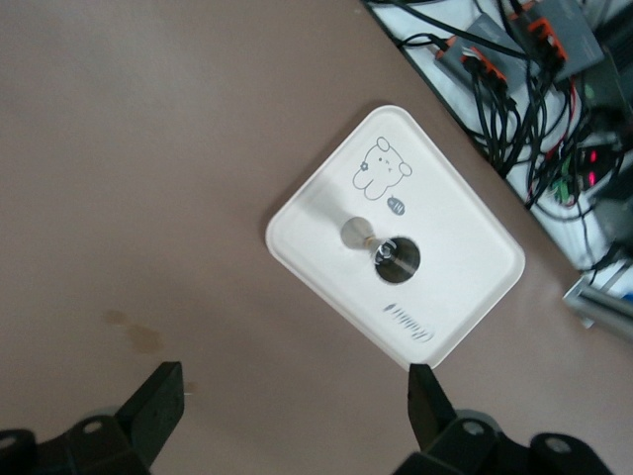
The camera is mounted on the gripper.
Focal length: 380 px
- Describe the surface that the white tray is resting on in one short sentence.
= The tray is resting on a plain brownish surface with a few stains.
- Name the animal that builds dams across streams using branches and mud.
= The beaver
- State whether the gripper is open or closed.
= Open
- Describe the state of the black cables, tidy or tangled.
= Tangled and bunched together
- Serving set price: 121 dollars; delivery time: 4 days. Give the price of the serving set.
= 121 dollars
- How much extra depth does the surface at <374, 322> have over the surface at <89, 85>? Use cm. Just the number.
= 13.3
